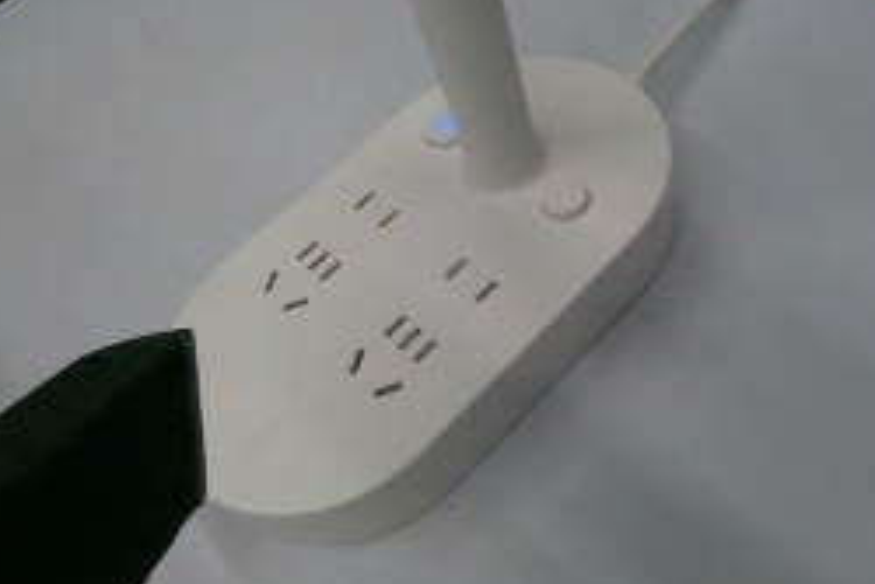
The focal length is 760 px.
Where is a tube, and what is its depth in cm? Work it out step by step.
Location: (456, 19)
Edges: (424, 37), (500, 10)
Apparent size = sqrt((500 - 424)**2 + (37 - 10)**2) = 81 px
Real size ~ 2.0 cm
Distance = focal length * real size / apparent size = 760 * 2.0 / 81 = 18.8 cm
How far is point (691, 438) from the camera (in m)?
0.208
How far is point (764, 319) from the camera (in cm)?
22.3
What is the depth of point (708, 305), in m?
0.229
